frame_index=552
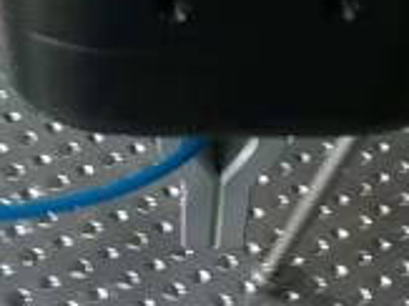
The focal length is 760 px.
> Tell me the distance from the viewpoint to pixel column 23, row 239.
0.311 metres
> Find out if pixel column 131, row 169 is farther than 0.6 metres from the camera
nope
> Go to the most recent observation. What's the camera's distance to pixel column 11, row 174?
0.333 metres
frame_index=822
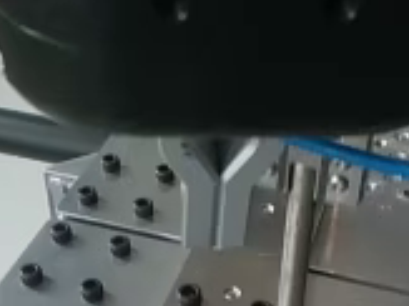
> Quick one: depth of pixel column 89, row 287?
0.326 metres
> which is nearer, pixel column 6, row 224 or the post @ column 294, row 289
the post @ column 294, row 289
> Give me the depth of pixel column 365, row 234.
0.358 metres
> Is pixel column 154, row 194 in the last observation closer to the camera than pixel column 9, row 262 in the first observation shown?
nope
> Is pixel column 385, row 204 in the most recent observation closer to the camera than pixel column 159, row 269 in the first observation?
nope
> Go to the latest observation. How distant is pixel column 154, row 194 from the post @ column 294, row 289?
0.160 metres
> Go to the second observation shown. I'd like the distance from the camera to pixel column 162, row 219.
0.366 metres
